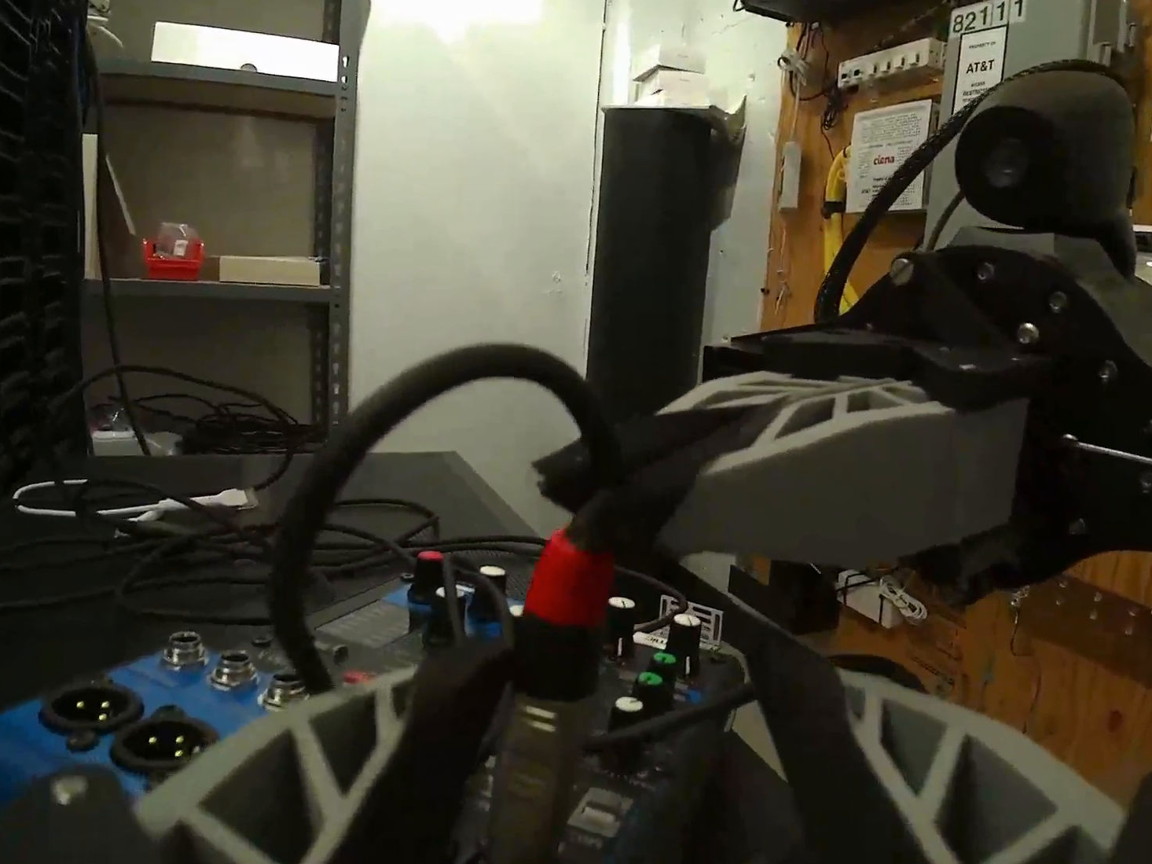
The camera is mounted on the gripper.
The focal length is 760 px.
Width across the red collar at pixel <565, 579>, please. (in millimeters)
About 12 millimeters, judging by the image.
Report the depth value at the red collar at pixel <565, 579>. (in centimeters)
It's 11.9 centimeters away.
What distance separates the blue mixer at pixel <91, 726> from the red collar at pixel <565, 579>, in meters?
My estimate is 0.124 meters.
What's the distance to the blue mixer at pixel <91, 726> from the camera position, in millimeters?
Approximately 155 millimeters.
